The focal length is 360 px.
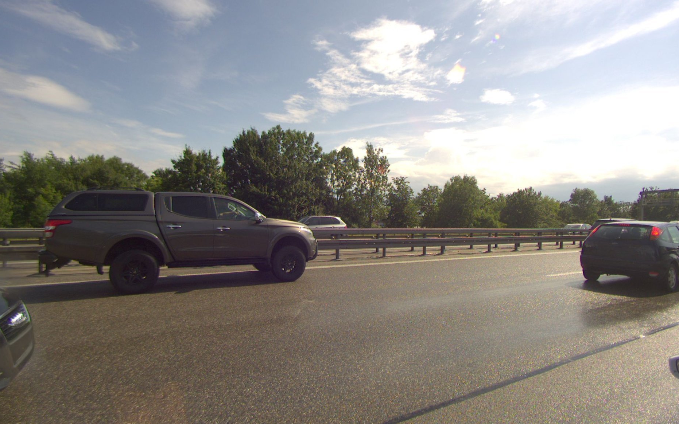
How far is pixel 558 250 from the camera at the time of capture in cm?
1563

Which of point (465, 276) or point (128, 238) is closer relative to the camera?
point (128, 238)

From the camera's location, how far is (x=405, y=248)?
16186 mm

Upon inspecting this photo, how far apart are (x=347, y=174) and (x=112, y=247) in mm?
41077

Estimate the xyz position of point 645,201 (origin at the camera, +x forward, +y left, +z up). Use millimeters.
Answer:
(72871, -62064, 2076)

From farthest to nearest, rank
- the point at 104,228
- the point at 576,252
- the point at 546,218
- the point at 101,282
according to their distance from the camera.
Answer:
1. the point at 546,218
2. the point at 576,252
3. the point at 101,282
4. the point at 104,228

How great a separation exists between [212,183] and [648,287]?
105 ft

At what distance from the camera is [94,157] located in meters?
60.4

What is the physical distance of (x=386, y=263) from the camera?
419 inches

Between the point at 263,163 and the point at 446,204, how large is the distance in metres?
28.9

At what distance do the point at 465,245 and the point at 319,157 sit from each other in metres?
26.5

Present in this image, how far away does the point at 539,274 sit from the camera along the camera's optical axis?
9.35m

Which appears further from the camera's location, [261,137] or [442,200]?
[442,200]

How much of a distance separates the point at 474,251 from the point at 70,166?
55417 mm

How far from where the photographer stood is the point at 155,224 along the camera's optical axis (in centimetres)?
665

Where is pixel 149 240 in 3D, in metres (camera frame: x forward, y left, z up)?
(6.57, 3.48, -0.51)

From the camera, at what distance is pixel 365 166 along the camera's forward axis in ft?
146

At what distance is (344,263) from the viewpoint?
10646 mm

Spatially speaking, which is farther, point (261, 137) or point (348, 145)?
point (348, 145)

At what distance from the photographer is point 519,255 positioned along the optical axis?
13.5 metres

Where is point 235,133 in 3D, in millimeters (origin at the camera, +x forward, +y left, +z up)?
(40916, 11833, 8558)

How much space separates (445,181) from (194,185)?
42.1m

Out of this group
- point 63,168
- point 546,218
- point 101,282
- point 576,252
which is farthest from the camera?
point 546,218
